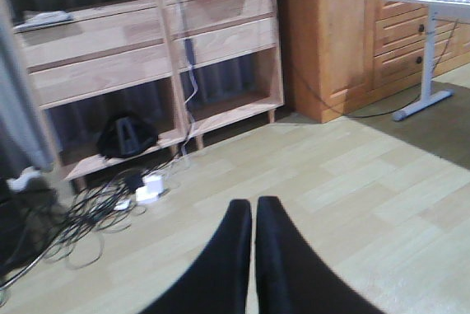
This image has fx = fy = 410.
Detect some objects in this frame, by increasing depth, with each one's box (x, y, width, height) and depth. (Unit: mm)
- white power adapter: [114, 199, 17, 12]; 1643 mm
- white power adapter: [136, 174, 28, 30]; 1666 mm
- black backpack: [96, 112, 63, 46]; 1755 mm

